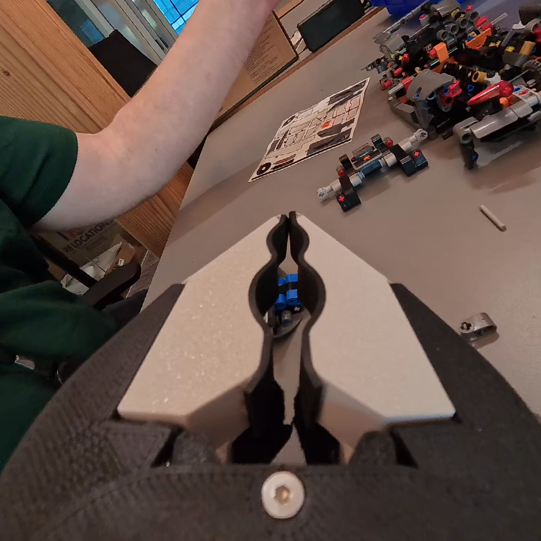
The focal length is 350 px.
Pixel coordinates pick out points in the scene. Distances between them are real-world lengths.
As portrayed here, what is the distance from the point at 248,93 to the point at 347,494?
0.839 metres

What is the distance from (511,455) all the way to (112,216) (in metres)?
0.533

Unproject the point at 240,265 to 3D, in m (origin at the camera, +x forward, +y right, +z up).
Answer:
(0.102, -0.008, 0.002)

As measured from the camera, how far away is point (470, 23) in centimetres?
26.5

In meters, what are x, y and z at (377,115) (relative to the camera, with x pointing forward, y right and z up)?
(0.372, 0.119, 0.171)

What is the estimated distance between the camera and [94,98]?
0.720 meters

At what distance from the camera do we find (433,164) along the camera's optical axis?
26.3 centimetres

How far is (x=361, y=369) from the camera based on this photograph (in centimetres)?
7.3

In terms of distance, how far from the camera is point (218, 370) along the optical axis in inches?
2.88

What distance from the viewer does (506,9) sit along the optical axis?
1.159 feet

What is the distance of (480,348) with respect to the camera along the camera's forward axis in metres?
0.160

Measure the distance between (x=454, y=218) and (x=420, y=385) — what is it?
0.182m

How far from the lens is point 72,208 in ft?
1.510

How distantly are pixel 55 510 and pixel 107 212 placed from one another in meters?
0.497

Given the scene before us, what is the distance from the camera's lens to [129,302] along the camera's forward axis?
0.533 metres

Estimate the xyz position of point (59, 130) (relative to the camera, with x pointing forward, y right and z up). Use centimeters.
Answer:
(43.2, -25.2, 17.2)
